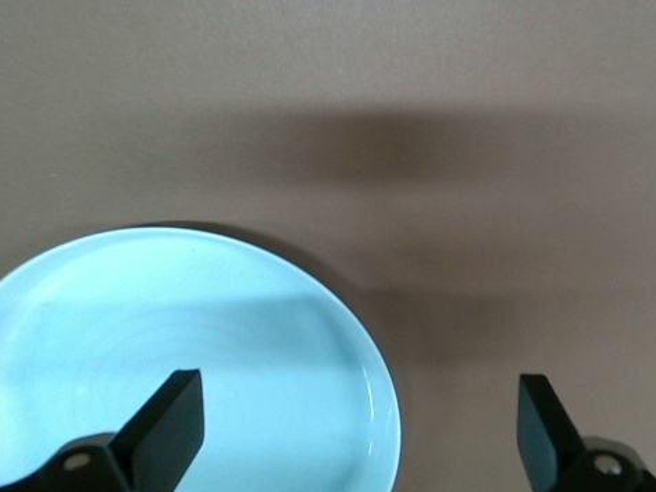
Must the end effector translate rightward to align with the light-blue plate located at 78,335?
No.
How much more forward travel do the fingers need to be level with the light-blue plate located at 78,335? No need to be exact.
That'd be 0.06 meters.
